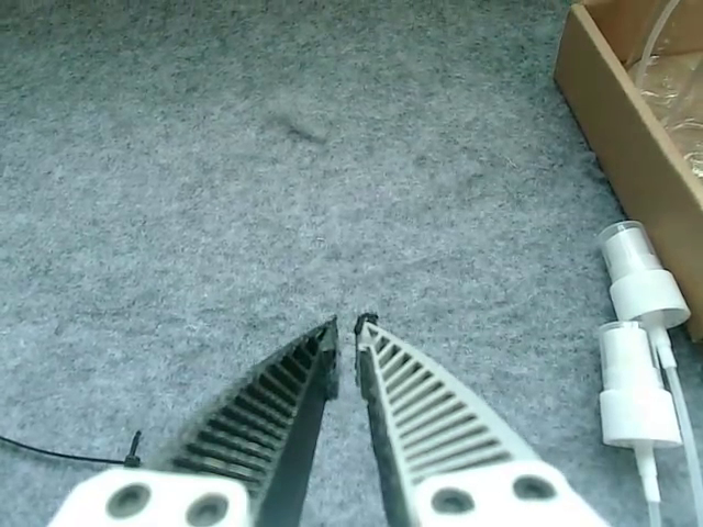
How far into the scene is pixel (449, 226), counting from the camera?
approx. 222 millimetres
In terms of distance from the camera, does pixel (182, 31) exceed pixel (566, 439)? True or false?
true
Along the viewing direction, how far away is pixel (403, 225)?
approx. 224 millimetres
Compute the norm of the vector from pixel (403, 225) to pixel (449, 226).
approx. 21 millimetres
What depth would a depth sensor at the camera report for pixel (10, 42)?
approx. 315 millimetres
How far does pixel (517, 67) lie from the point of view of this shot?
approx. 264 millimetres
90 millimetres — is pixel (627, 329) closer than that to the camera? True or false?
false
